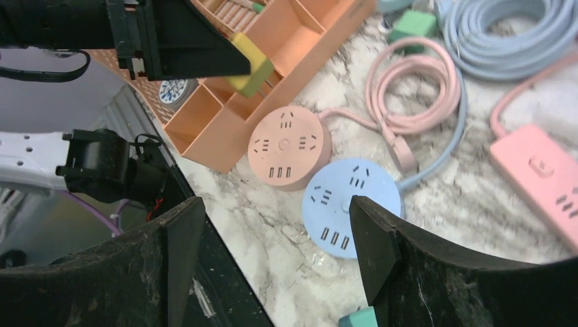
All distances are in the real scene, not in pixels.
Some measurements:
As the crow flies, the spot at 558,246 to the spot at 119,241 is 12.9 in.
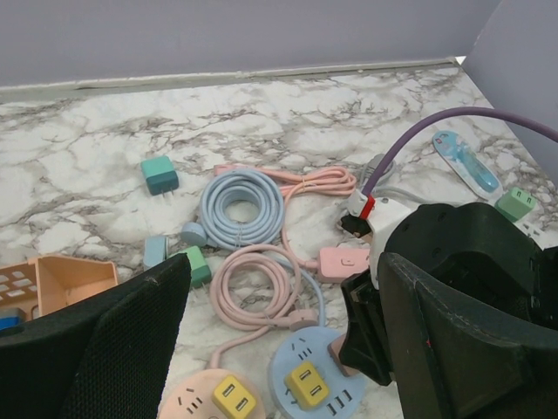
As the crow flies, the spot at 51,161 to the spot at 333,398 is 19.2 in.
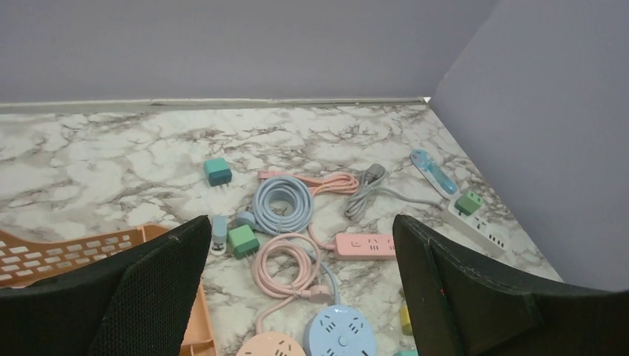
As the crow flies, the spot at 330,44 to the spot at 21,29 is 22.3 in.
